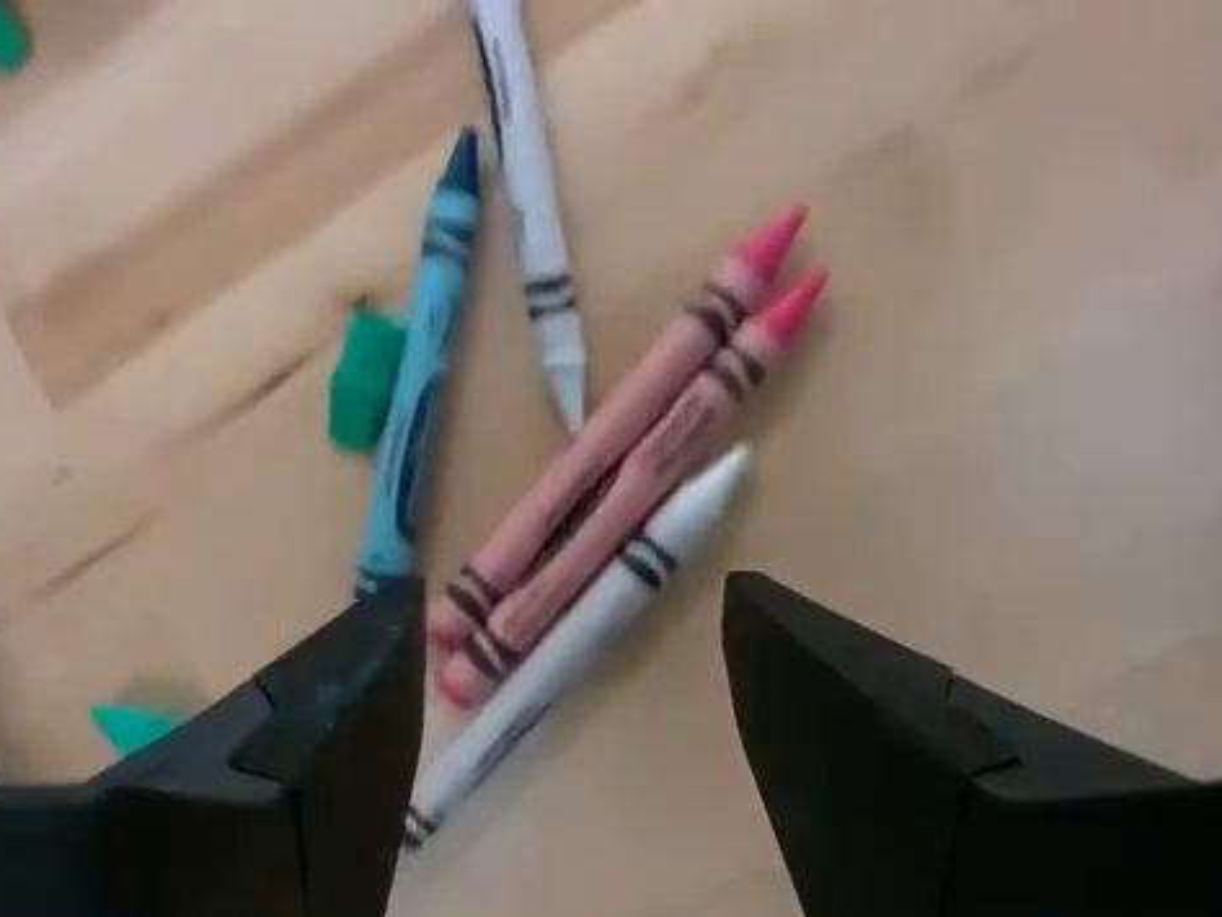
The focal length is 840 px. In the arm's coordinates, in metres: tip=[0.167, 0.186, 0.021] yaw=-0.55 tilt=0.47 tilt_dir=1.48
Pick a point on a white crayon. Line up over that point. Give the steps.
White crayon: pixel (660, 546)
Going straight down, the gripper lands at: (607, 599)
Error right in the image ≈ 0.009 m
Error up in the image ≈ 0.009 m
Image right, in the arm's axes = (cos(yaw), sin(yaw)) = (cos(-0.55), sin(-0.55)) = (0.853, -0.523)
Image up, in the arm's axes = (-sin(yaw), cos(yaw)) = (0.523, 0.853)
Move = error right × image right + error up × image up = 0.009 × (0.853, -0.523) + 0.009 × (0.523, 0.853) = (0.012, 0.003) m
New position = tip + move = (0.167, 0.186) + (0.012, 0.003) = (0.179, 0.189) m
Distance to move = √(0.012² + 0.003²) = 0.012 m
Lined up to begin with (within 0.02 m)? 0.012 < 0.02, so yes
